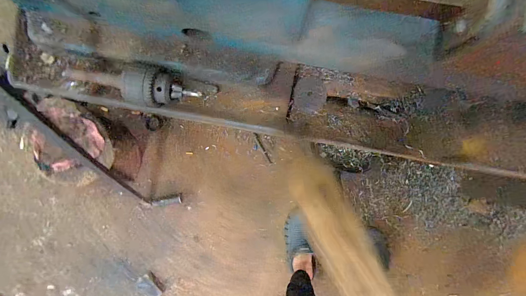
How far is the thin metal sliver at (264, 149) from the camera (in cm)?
107.7
